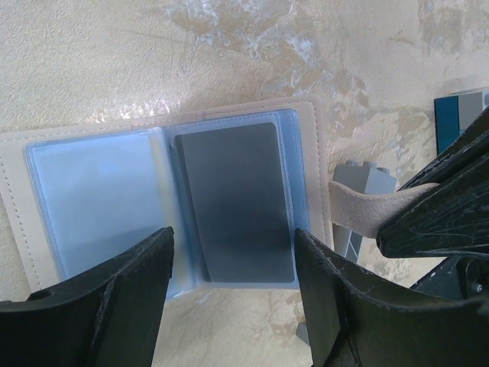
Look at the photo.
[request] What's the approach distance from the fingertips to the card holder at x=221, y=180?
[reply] 22 mm
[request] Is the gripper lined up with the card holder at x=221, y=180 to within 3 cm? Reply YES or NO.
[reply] YES
